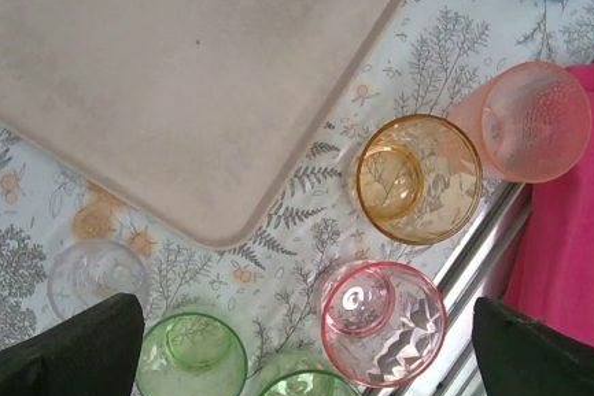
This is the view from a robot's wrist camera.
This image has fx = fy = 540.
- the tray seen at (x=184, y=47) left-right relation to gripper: left
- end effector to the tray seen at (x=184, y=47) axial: 11.2 in
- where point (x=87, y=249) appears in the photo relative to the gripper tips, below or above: above
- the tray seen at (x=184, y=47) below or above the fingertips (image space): above
